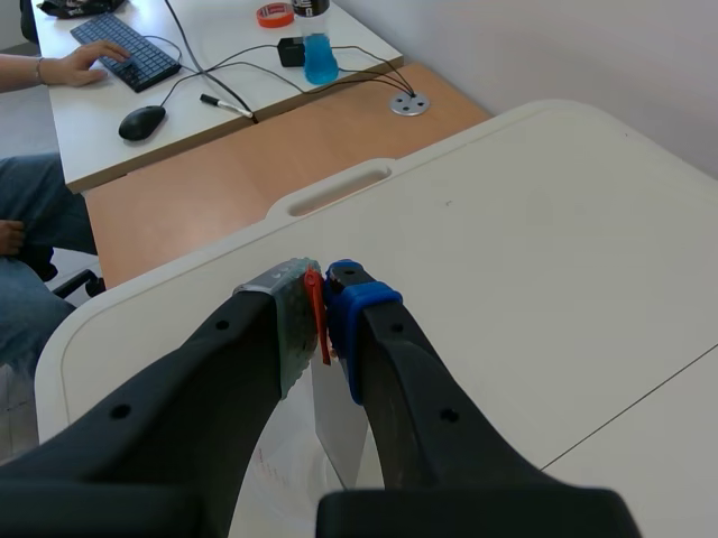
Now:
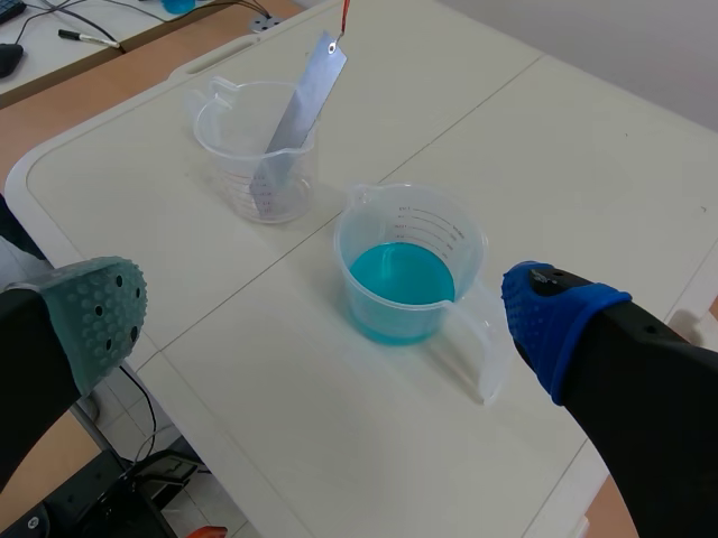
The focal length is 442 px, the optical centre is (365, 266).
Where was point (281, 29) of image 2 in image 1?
[420, 160]
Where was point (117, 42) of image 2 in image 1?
[251, 111]
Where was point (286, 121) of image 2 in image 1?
hidden
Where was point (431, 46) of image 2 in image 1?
[635, 214]
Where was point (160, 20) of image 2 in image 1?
[299, 90]
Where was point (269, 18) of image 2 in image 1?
[413, 97]
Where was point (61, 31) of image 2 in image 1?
[203, 96]
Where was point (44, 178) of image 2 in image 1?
[82, 352]
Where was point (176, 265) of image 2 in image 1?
out of view
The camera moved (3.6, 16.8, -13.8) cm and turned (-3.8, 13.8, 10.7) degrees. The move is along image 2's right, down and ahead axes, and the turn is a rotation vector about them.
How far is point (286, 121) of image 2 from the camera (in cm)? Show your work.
Same point in image 1: hidden, so can't triangulate
Depth: about 35.1 cm
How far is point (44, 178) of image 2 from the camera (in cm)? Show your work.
Same point in image 1: (82, 352)
Lens distortion: small
With the camera's turn undone = (82, 352) rotated by (3.8, -13.8, -10.7) degrees = (-67, 409)
Parallax in y = 409 - 178 = 231 px
Pixels from centre = 409 - 266 = 143 px
Depth = (focal length * move down - pixels from centre * move ahead) / parallax = (442 * 16.8 - 143 * (-13.8)) / 231 = (7425.6 - (-1973.4)) / 231 = 9399 / 231 = 40.7 cm
